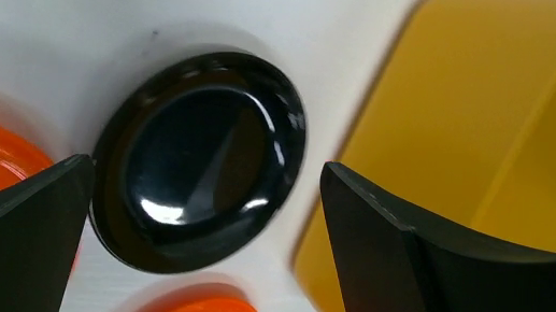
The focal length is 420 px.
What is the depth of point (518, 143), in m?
0.23
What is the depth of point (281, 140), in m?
0.28
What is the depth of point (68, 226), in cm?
12.9
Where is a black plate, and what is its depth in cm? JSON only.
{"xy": [198, 154], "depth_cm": 26.1}
